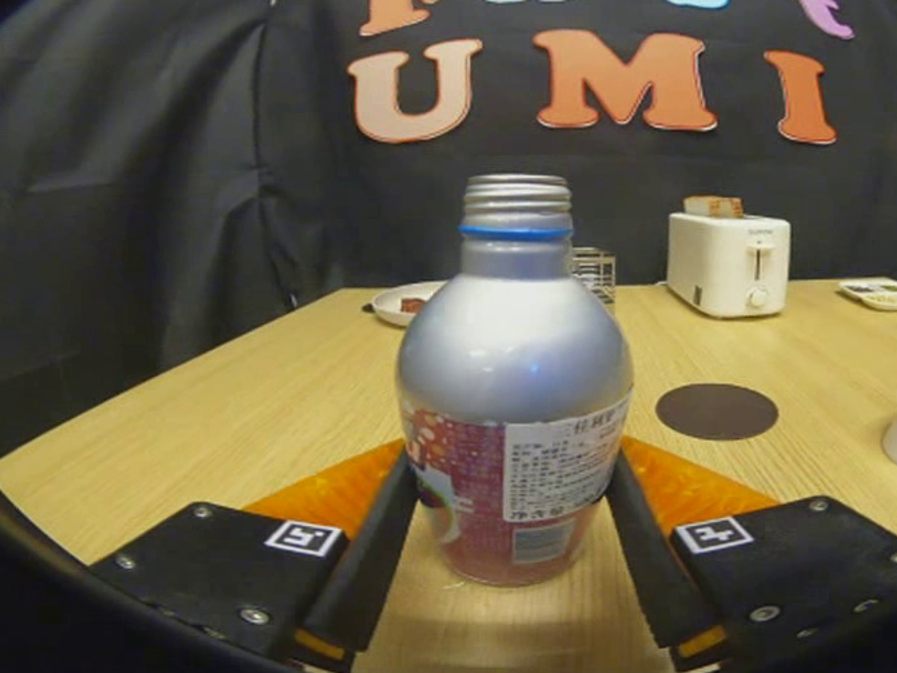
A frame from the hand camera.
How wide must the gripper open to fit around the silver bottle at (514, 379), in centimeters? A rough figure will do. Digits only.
6
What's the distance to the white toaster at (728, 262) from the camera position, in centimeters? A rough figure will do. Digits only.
52
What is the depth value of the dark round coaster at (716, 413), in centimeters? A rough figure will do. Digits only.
30
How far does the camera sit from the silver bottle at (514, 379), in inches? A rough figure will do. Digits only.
4
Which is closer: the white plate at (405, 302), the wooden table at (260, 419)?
wooden table
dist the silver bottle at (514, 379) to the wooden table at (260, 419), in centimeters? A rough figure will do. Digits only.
31
